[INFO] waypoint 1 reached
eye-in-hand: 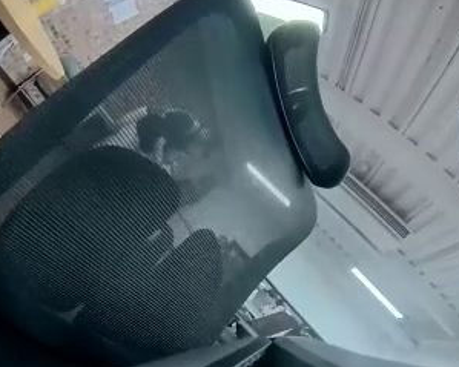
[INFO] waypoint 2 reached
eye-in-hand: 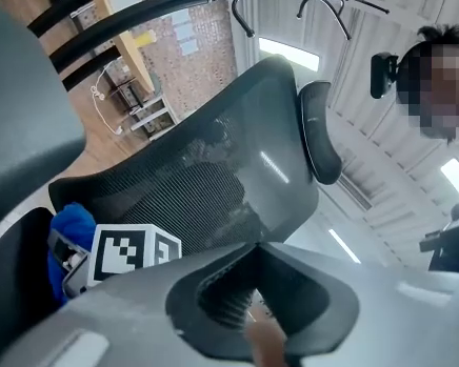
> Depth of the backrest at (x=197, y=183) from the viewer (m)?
0.24 metres
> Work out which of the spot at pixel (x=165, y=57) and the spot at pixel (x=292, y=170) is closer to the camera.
The spot at pixel (x=292, y=170)
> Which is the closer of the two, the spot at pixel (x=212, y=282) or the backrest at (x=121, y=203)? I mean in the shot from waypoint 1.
The backrest at (x=121, y=203)
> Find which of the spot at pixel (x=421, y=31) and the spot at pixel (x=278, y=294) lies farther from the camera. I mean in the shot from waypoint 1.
The spot at pixel (x=278, y=294)
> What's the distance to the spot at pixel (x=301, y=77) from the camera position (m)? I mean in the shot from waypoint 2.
2.02 metres
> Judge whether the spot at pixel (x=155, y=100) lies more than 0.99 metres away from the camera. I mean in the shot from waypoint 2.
Yes
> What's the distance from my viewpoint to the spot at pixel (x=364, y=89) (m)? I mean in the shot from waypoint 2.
1.26 metres
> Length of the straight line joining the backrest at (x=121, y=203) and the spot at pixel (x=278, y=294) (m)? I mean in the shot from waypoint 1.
3.96 metres
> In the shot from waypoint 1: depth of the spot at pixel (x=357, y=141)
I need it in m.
2.39 metres
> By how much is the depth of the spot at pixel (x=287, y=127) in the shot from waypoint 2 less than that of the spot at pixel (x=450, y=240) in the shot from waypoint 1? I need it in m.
1.42 metres
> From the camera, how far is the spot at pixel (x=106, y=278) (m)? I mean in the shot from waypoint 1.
0.24 metres
